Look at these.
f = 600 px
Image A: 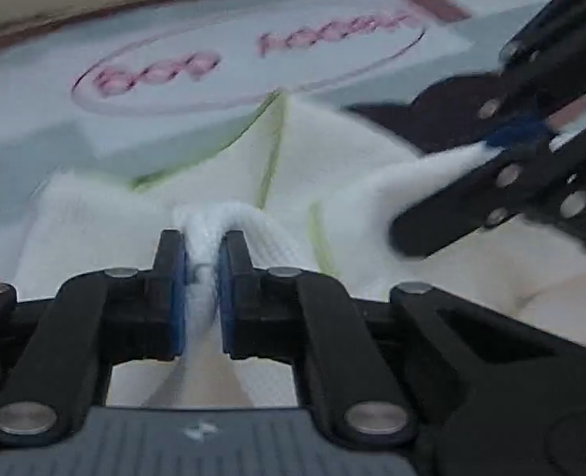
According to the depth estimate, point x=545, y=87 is 7 inches from the camera.
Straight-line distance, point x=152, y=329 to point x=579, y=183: 5 inches.
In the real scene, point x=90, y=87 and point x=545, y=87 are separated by 10 inches, point to point.
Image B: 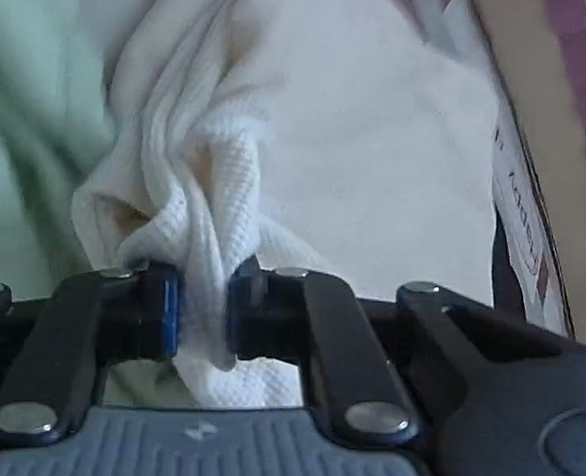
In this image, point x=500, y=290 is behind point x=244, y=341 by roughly 18 inches.
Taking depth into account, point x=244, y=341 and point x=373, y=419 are 2 inches apart.
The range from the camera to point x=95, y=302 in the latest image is 4 inches.
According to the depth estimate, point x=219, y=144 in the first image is 13 inches from the camera.
